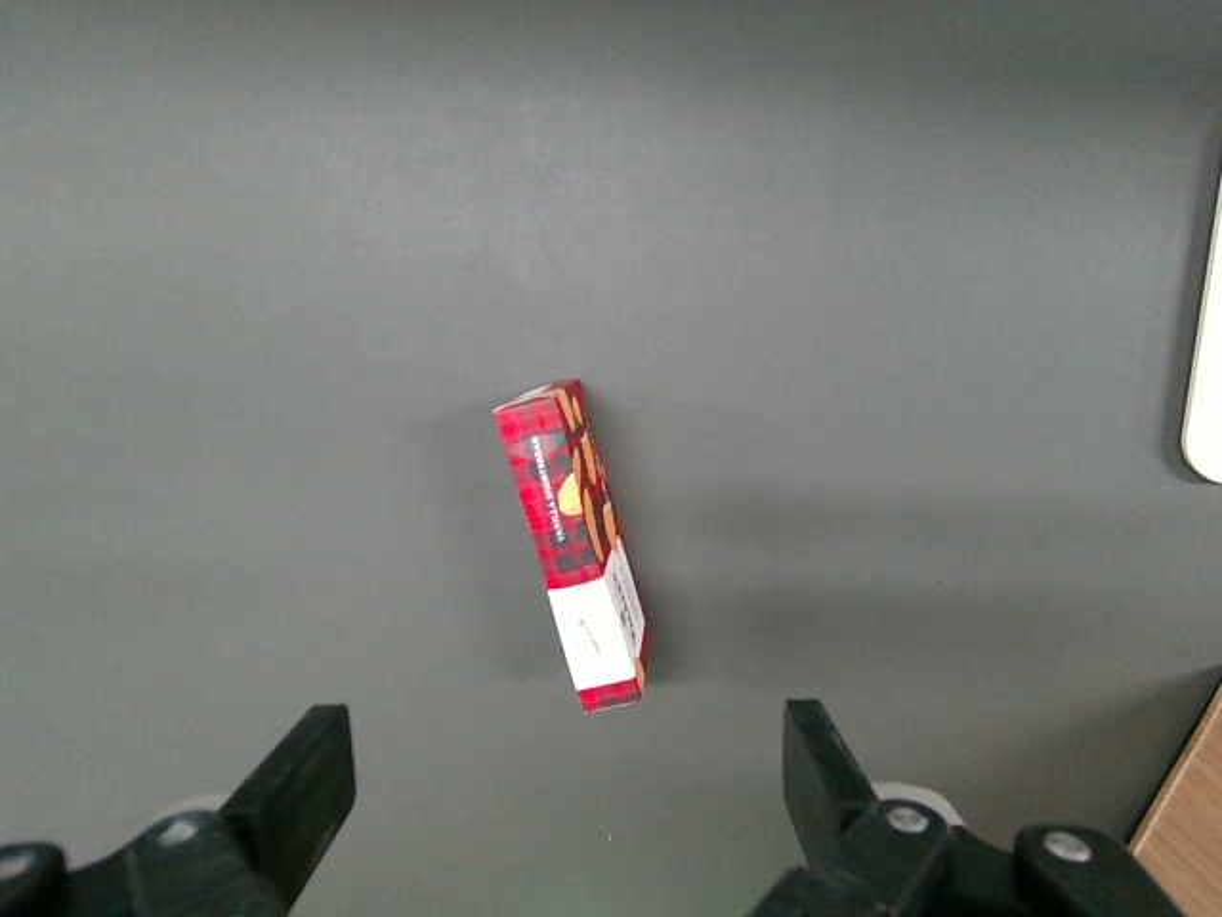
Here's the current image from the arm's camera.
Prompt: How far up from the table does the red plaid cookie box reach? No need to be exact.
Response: I'd say 10 centimeters.

